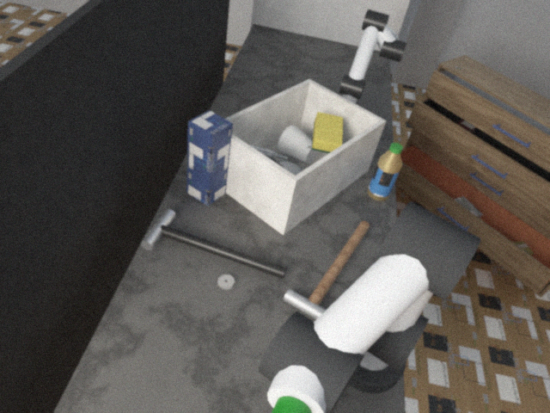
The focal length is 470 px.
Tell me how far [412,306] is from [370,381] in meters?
0.19

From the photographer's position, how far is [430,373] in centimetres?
164.2

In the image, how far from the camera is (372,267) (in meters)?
0.70

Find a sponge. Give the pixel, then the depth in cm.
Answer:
(327, 132), 122.0 cm

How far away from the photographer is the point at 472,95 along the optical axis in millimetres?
1840

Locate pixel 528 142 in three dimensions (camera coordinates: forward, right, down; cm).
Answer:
(173.6, 93.7, -23.7)

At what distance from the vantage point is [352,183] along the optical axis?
1294 mm

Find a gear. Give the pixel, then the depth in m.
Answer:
[227, 284], 0.979 m

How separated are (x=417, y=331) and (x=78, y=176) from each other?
68.6 cm

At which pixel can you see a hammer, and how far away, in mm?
(328, 278), 1007 mm

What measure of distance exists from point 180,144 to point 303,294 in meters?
0.87

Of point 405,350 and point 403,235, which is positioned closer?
point 403,235

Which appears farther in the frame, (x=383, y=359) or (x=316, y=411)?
(x=383, y=359)

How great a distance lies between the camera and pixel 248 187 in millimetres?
1118

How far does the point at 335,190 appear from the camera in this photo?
1.23 m

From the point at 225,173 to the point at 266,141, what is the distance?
0.23 m

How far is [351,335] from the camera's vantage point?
0.65m

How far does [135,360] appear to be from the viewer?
83.9 centimetres

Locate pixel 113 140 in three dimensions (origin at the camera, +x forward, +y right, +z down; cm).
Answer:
(104.5, -36.1, -14.7)

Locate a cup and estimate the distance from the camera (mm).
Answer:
(296, 144), 1276 mm

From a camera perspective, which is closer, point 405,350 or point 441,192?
point 405,350
